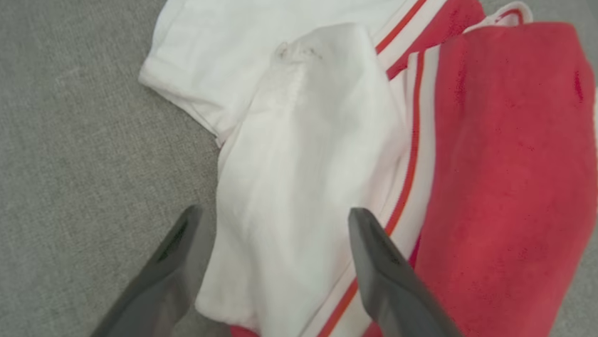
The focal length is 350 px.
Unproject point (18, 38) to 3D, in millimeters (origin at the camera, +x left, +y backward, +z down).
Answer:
(132, -152, -61)

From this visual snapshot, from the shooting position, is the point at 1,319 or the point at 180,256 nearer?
the point at 180,256

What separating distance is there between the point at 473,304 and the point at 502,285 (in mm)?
11

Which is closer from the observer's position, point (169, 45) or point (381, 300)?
point (381, 300)

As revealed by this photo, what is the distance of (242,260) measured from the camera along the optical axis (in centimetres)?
13.6

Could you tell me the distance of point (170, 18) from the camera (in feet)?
0.508

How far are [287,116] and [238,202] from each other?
0.044m

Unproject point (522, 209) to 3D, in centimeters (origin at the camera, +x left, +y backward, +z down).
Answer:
(-7.3, -12.0, 1.3)

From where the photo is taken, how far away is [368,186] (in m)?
0.137

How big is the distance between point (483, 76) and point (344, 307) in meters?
0.099

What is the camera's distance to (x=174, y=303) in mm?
79

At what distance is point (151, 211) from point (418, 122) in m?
0.120

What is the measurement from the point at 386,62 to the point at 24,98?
0.172m

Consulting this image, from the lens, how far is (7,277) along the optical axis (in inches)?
5.29

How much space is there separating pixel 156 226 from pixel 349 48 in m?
0.108

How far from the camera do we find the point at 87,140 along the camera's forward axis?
0.149 meters

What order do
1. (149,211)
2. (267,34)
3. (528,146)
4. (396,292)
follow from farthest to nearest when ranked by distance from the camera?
(267,34) → (149,211) → (528,146) → (396,292)

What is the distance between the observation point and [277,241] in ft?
0.428

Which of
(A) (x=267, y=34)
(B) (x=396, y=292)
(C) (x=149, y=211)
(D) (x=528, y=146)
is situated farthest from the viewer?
(A) (x=267, y=34)

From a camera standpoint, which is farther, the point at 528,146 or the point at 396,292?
the point at 528,146

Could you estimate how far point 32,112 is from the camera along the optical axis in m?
0.147

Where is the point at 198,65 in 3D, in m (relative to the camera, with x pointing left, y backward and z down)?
(0.044, -0.152, -0.046)

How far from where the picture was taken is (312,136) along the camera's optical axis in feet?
0.467
